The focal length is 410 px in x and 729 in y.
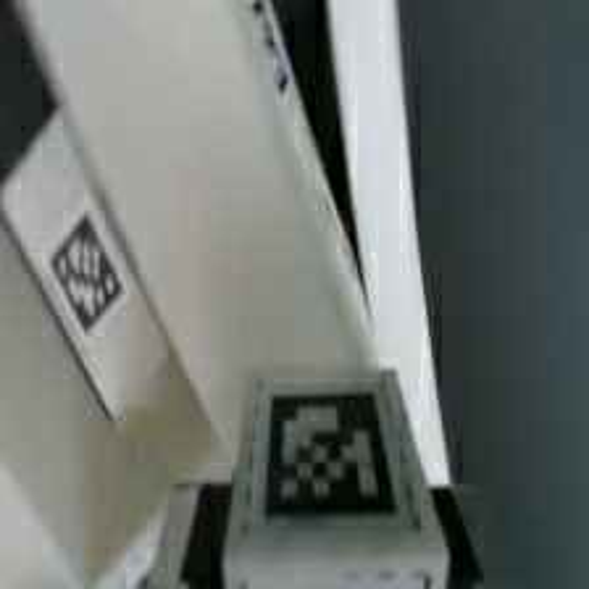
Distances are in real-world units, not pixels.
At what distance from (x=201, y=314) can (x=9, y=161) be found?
0.123 metres

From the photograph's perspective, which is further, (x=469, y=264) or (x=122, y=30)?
(x=469, y=264)

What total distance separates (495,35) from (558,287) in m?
0.074

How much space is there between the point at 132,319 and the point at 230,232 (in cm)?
7.5

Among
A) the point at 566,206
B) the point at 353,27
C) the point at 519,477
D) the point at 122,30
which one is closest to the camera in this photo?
the point at 122,30

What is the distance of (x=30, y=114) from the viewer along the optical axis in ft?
0.569

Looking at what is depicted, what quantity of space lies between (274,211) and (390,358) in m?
0.080

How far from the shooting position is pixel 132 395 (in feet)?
0.549

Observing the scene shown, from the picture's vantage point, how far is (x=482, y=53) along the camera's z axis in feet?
0.563

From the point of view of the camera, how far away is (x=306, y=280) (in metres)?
0.108

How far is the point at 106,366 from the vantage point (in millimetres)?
164

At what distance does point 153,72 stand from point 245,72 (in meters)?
0.022

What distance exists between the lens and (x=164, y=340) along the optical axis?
16.4 centimetres

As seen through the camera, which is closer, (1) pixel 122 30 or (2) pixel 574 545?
(1) pixel 122 30

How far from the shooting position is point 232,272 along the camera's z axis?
108mm

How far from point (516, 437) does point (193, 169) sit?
0.597 feet

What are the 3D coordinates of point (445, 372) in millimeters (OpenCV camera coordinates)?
(71, 22, 201)

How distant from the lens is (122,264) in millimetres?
158

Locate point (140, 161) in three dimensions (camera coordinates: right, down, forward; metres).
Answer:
(-0.039, -0.018, 0.103)

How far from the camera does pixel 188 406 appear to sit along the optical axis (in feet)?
0.522

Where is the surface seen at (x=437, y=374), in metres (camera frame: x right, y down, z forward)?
(0.067, 0.023, 0.201)

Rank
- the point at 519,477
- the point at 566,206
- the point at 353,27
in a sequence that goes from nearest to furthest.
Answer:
the point at 353,27 → the point at 566,206 → the point at 519,477

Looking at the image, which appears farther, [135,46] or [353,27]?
[353,27]
